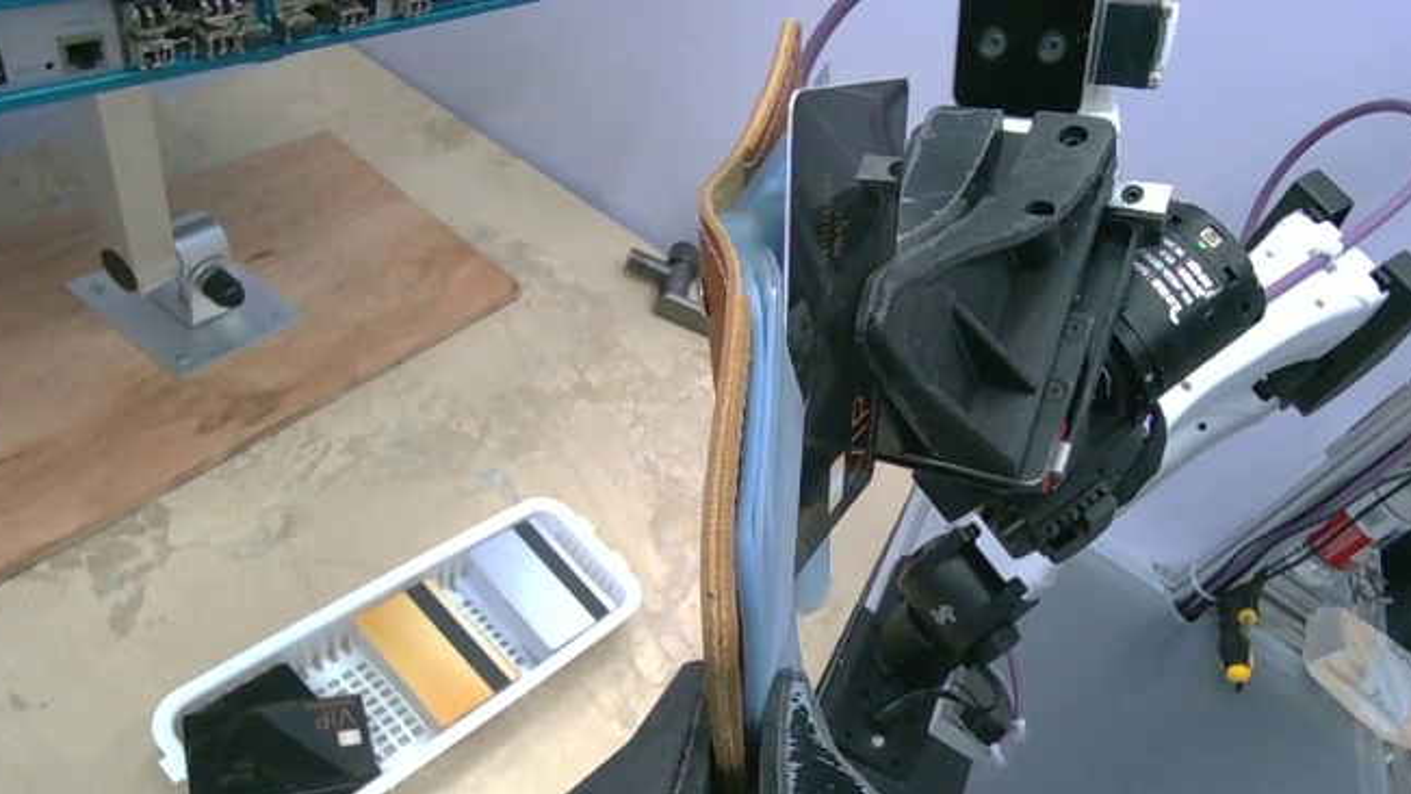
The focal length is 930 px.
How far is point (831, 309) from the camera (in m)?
0.175
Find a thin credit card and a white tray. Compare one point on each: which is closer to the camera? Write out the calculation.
Thin credit card: at (287, 749), depth ≈ 47.9 cm
White tray: at (319, 649), depth ≈ 53.5 cm
Compare the depths: 47.9 < 53.5
Closer: thin credit card
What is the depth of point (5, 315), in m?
0.580
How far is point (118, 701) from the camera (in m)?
0.492
